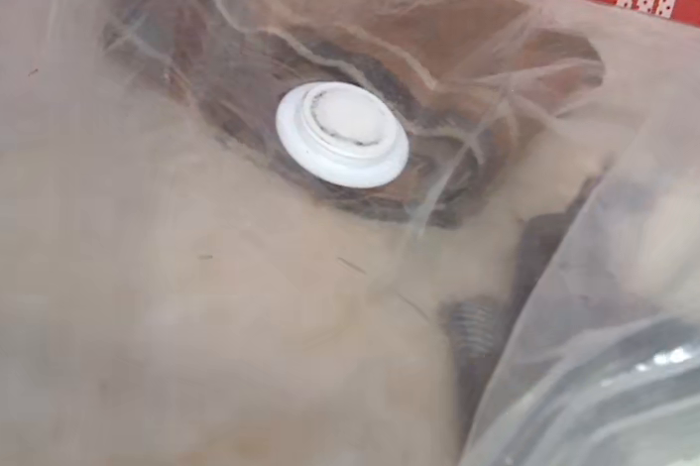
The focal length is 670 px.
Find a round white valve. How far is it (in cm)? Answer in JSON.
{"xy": [341, 133], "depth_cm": 30.4}
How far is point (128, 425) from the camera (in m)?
0.203
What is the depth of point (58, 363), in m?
0.214
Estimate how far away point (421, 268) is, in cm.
27.1
